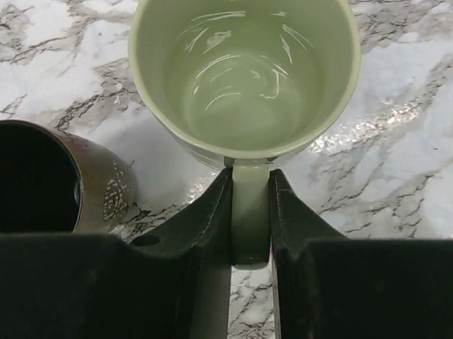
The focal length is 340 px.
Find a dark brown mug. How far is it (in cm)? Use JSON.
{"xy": [49, 182], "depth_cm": 19.2}
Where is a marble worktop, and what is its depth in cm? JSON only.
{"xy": [440, 139], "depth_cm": 22.4}
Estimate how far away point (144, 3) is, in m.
0.133
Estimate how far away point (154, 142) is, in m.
0.228
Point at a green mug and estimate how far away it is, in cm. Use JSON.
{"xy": [248, 53], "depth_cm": 18.4}
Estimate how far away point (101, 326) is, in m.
0.035
